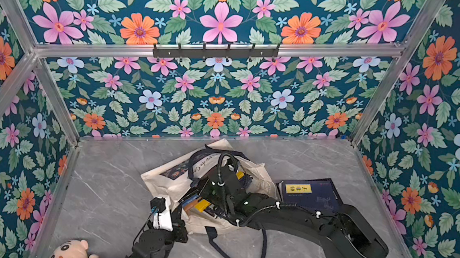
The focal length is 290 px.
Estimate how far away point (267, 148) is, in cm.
119.7
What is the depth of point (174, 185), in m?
0.85
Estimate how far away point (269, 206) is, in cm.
63.1
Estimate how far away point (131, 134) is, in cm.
124.8
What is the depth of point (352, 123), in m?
1.21
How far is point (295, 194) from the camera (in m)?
1.01
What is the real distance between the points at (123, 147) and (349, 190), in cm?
88.6
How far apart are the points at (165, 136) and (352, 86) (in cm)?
74.7
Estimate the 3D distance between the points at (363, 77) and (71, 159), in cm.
116.6
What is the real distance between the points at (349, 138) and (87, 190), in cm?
108.0
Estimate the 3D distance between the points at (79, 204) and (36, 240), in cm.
18.0
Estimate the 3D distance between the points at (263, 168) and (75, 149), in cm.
79.7
